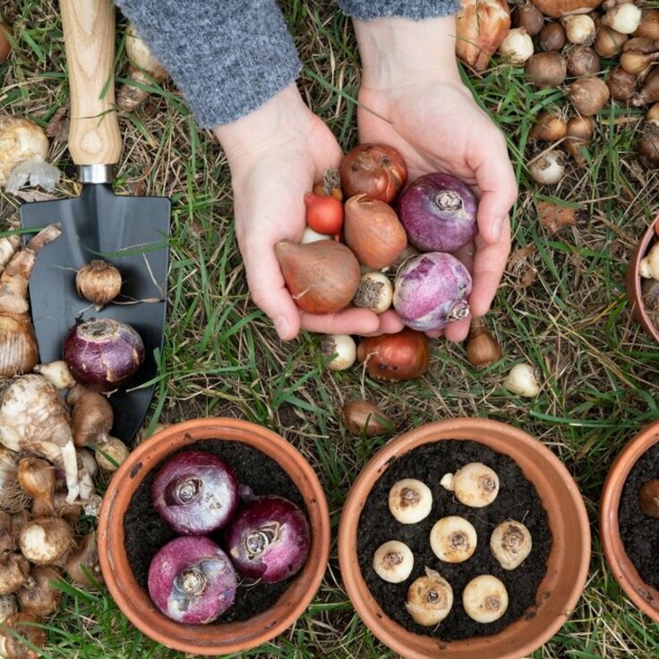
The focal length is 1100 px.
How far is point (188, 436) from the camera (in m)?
0.62
